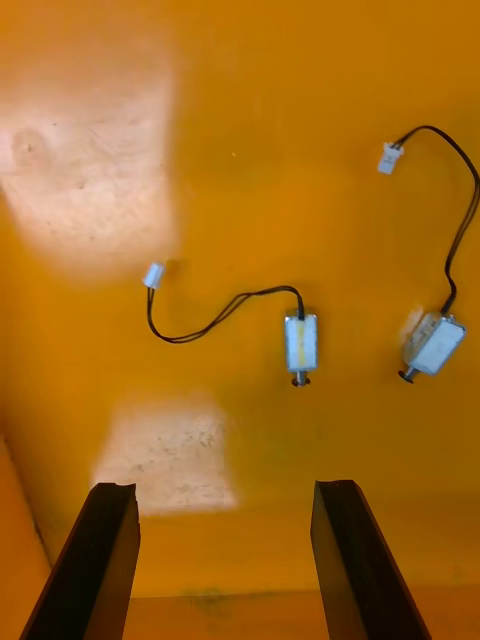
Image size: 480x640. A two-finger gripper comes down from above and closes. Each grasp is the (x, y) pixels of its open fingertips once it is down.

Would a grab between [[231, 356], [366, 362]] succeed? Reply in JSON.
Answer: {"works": true}

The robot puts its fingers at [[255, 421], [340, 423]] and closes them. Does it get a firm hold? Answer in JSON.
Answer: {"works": false, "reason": "misses"}

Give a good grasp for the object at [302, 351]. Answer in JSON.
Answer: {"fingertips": [[252, 340], [344, 337]]}

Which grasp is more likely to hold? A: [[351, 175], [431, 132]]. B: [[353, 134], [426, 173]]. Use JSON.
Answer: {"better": "B", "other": "slips"}

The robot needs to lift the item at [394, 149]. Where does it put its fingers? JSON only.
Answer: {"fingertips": [[358, 120], [427, 173]]}

